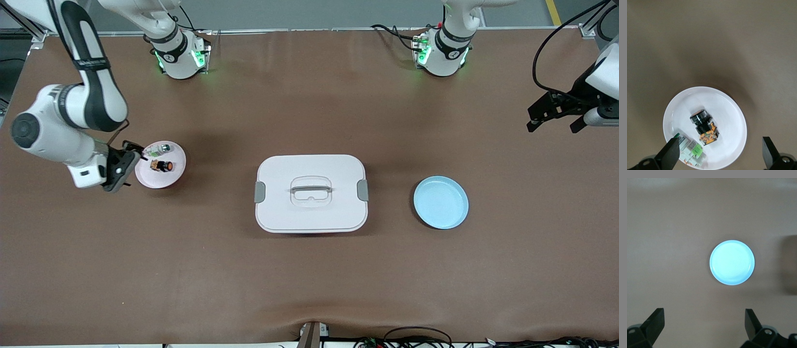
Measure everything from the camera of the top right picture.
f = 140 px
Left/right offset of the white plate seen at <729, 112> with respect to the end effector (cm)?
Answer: Lining my fingers up with the white plate seen at <729, 112> takes a sideways move of 1.1 cm to the right.
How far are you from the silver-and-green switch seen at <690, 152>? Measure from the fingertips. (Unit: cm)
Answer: The silver-and-green switch seen at <690, 152> sits 16.6 cm from the gripper's fingertips.
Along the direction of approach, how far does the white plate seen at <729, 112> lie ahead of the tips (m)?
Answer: The forward distance from the fingertips along the gripper's axis to the white plate seen at <729, 112> is 0.134 m.
